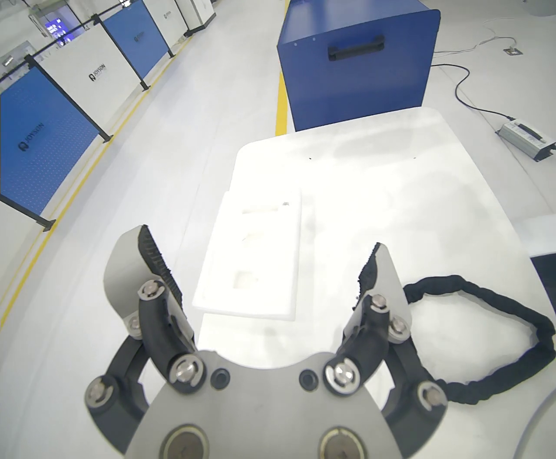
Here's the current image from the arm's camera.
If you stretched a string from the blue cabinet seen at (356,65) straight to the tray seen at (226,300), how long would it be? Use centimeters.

Looks like 69 centimeters.

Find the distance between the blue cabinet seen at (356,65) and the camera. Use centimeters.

The blue cabinet seen at (356,65) sits about 55 centimeters away.

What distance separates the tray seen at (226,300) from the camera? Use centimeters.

That's 40 centimeters.

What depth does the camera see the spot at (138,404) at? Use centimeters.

6 centimeters, roughly.

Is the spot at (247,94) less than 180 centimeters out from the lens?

No.

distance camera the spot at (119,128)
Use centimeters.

The spot at (119,128) sits about 295 centimeters away.

